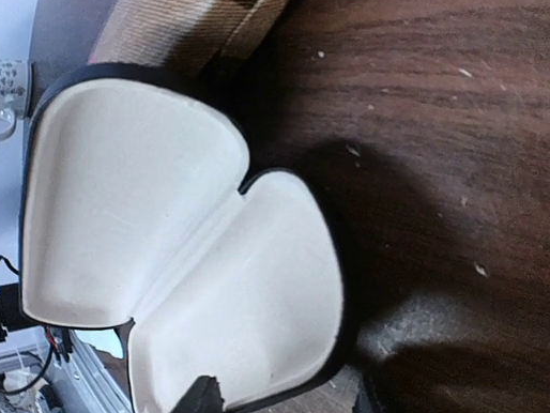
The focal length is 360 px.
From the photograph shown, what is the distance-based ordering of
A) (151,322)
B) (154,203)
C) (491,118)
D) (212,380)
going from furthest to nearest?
(151,322) > (154,203) > (212,380) > (491,118)

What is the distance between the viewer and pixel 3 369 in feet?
1.765

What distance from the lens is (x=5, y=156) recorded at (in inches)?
18.94

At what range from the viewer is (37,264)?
0.119 metres

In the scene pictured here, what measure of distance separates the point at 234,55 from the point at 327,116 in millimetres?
32

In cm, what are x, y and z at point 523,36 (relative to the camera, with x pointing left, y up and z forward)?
(-5.5, 3.7, 6.1)

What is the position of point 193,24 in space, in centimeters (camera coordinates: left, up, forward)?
(2.1, 4.7, 8.4)

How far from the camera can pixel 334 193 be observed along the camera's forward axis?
10.0cm

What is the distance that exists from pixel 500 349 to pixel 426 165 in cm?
4.9

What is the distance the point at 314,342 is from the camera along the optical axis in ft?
0.293

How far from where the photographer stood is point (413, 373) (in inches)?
3.46

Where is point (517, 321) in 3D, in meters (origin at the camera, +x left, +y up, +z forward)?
(-0.056, -0.027, 0.068)

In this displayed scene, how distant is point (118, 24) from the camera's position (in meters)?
0.101

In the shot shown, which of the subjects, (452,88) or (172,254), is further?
(172,254)

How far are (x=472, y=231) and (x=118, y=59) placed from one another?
0.112m

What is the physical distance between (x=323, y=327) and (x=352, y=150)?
4.7cm

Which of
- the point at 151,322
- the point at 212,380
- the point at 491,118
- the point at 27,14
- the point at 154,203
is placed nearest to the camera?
the point at 491,118

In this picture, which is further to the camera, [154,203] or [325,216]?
[154,203]

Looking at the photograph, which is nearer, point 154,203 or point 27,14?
point 154,203

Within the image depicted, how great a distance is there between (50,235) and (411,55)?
0.127m

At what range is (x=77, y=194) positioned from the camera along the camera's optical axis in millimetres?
103

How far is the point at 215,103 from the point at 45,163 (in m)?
0.052

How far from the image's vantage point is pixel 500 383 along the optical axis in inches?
2.80
